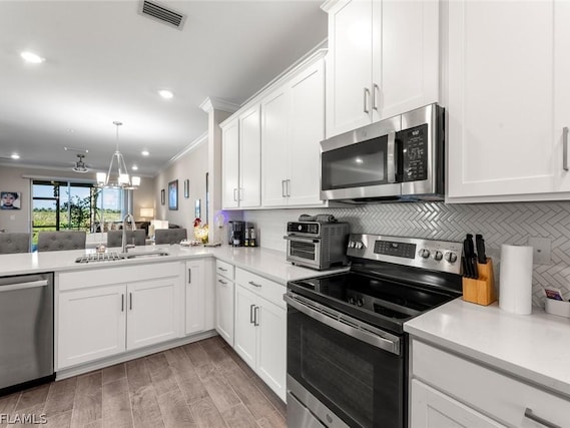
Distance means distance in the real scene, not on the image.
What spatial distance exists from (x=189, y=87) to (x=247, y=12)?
1407 mm

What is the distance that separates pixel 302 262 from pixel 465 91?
52.4 inches

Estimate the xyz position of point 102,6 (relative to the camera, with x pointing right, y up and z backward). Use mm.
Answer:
(-1224, 1398, -1894)

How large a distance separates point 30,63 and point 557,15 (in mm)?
3781

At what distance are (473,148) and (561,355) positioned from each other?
29.2 inches

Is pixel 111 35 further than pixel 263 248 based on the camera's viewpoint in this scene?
No

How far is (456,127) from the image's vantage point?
3.68 feet

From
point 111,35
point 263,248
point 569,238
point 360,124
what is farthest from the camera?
point 263,248

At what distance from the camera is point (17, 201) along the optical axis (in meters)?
8.04

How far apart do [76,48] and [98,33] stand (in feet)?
1.23

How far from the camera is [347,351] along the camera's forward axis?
117cm

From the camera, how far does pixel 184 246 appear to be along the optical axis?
3370 mm

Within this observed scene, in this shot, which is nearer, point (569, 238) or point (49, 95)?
point (569, 238)

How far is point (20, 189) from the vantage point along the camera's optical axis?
8096 millimetres

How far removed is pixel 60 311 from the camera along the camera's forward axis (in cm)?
209

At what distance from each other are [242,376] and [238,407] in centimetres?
34

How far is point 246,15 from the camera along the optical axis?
1913 mm

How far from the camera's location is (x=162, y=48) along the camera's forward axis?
7.70 ft

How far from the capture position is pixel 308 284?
155cm

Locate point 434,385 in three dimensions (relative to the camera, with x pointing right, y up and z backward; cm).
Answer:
(50, -57, -89)

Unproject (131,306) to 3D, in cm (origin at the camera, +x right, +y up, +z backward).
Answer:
(-128, -78, -235)

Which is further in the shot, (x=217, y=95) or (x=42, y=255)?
(x=217, y=95)

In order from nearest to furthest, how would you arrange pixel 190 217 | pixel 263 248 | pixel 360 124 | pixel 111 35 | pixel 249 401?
pixel 360 124 < pixel 249 401 < pixel 111 35 < pixel 263 248 < pixel 190 217
